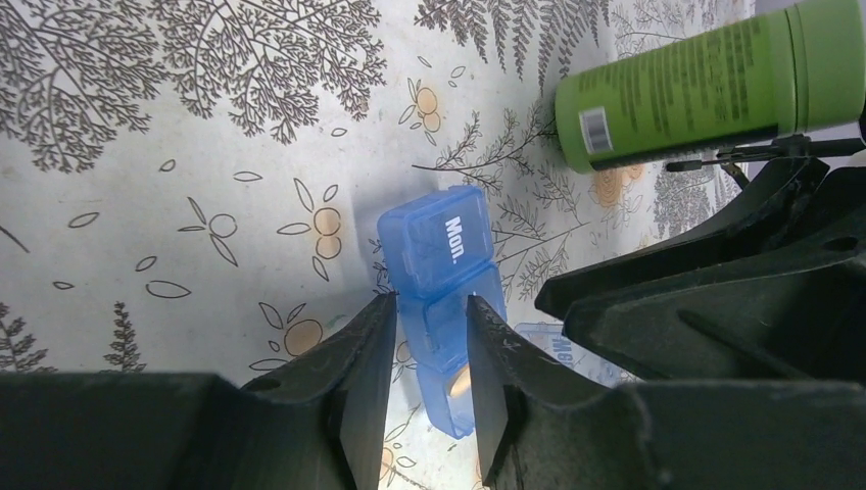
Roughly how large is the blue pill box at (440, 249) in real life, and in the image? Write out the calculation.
Physical span ~ 3.1 cm
Edge pixels: (424, 196), (451, 285)
Span in pixels = sqrt((451 - 424)**2 + (285 - 196)**2) = 93 px
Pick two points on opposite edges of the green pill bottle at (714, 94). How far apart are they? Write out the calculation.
Physical span ~ 4.6 cm
Edge pixels: (701, 34), (725, 145)
Span in pixels = sqrt((725 - 701)**2 + (145 - 34)**2) = 114 px
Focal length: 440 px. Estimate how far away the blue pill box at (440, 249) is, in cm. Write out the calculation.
Depth = focal length * physical span / span in pixels = 440 * 3.1 / 93 = 14.7 cm
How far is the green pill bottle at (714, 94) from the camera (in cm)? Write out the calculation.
Depth = focal length * physical span / span in pixels = 440 * 4.6 / 114 = 17.8 cm
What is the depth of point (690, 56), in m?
0.18
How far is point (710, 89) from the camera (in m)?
0.17
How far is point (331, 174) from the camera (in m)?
0.14
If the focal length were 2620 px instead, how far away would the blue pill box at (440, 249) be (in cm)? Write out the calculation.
Depth = focal length * physical span / span in pixels = 2620 * 3.1 / 93 = 87.3 cm
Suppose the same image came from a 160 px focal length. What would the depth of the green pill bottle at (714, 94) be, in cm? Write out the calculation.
Depth = focal length * physical span / span in pixels = 160 * 4.6 / 114 = 6.5 cm
